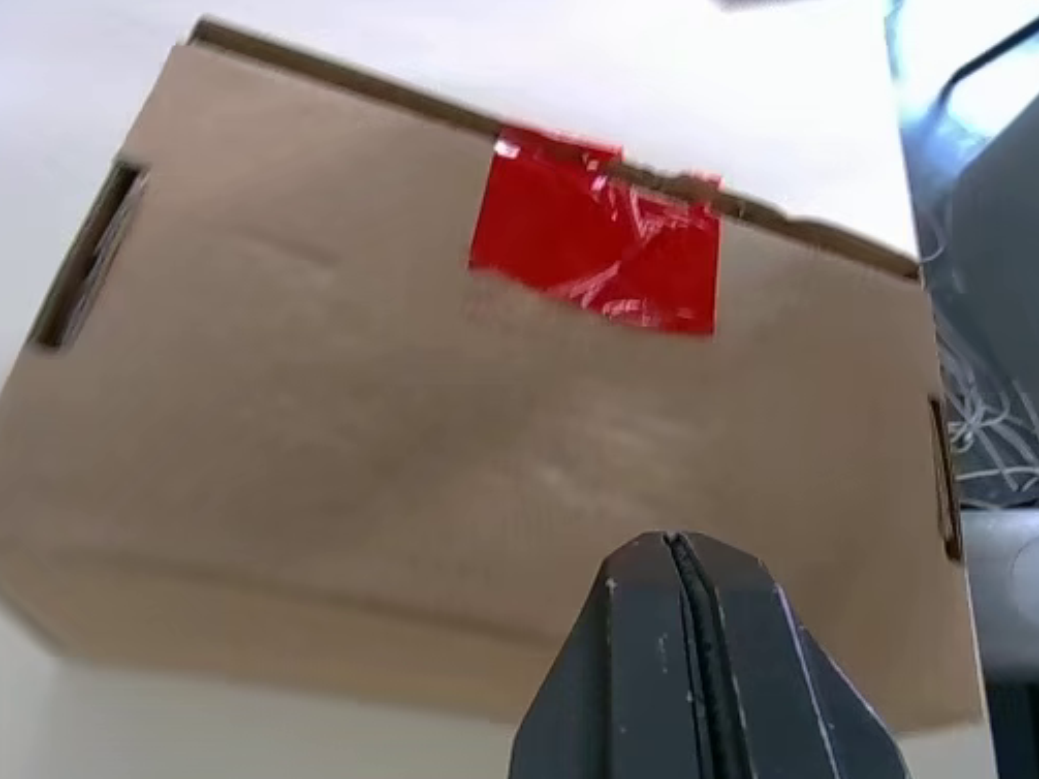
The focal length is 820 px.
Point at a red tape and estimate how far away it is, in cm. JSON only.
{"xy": [593, 232], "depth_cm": 12.5}
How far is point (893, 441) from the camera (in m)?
0.127
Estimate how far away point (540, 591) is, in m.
0.101
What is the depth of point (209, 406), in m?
0.101
